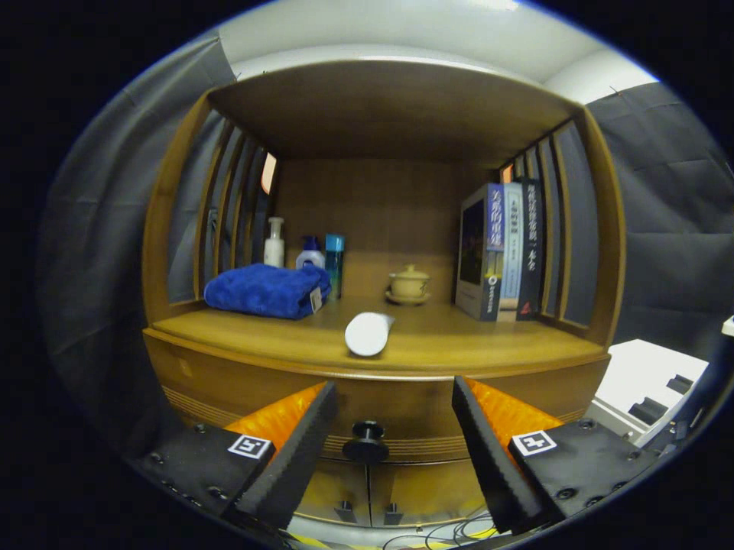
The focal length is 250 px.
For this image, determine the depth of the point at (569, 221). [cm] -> 28.6 cm
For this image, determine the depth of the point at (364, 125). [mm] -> 408 mm
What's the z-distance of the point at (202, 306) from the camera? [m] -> 0.343 m
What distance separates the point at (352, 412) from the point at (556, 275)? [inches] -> 14.6 in
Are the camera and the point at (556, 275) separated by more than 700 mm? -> no
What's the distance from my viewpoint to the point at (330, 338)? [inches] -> 11.1 in
